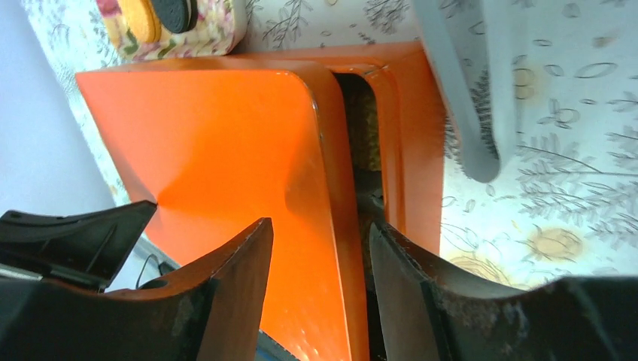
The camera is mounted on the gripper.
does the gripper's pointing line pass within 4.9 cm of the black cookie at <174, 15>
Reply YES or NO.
NO

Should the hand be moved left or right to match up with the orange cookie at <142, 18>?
left

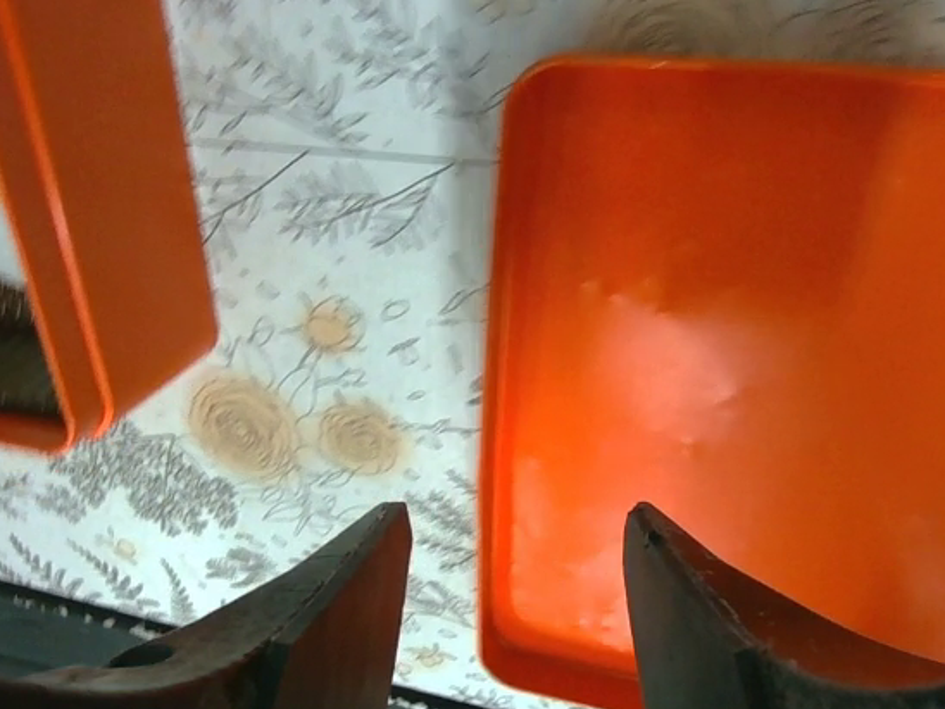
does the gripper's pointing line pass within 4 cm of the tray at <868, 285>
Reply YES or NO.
NO

